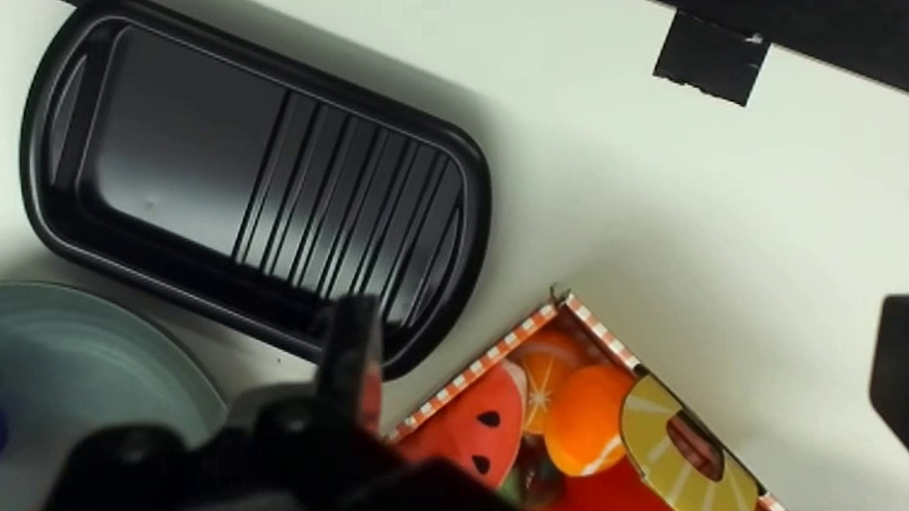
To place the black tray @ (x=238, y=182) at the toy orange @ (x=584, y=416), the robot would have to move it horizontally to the right in the image.
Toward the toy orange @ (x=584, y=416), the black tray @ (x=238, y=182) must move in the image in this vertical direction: down.
